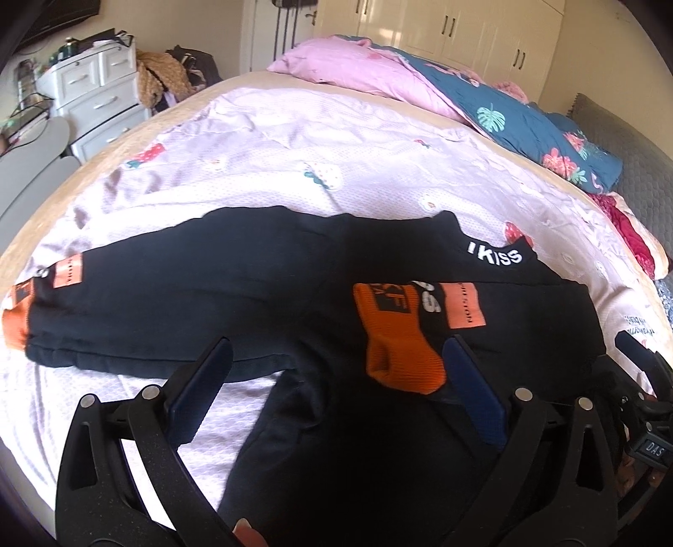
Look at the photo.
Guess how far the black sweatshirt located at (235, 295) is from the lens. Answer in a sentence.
The black sweatshirt located at (235, 295) lies at roughly 17.2 centimetres from the camera.
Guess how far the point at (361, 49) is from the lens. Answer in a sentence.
The point at (361, 49) lies at roughly 82.7 centimetres from the camera.
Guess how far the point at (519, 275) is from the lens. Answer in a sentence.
The point at (519, 275) lies at roughly 25.7 centimetres from the camera.
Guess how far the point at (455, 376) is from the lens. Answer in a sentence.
The point at (455, 376) lies at roughly 9.3 centimetres from the camera.
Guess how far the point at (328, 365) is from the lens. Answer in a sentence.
The point at (328, 365) lies at roughly 15.1 centimetres from the camera.
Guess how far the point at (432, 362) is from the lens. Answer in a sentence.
The point at (432, 362) lies at roughly 15.5 centimetres from the camera.
